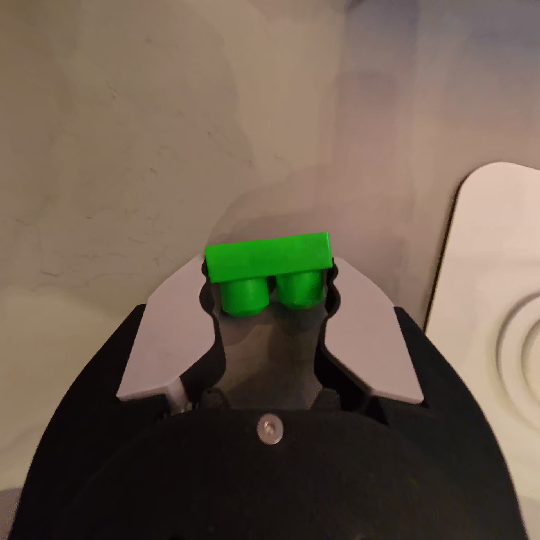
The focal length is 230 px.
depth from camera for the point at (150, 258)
Estimated at 14.6 cm.
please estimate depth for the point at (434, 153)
It's roughly 15.1 cm from the lens.
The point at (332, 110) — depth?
The camera is 15.2 cm from the point at (332, 110).
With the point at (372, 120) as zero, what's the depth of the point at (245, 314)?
Approximately -3.2 cm.
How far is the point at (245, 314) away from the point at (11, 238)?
They're about 16.1 cm apart.
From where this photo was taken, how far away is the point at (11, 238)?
I'd say 14.5 cm.
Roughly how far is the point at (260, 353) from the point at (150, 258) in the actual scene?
They're about 9.2 cm apart.
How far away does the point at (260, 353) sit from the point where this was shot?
Depth: 14.2 cm.
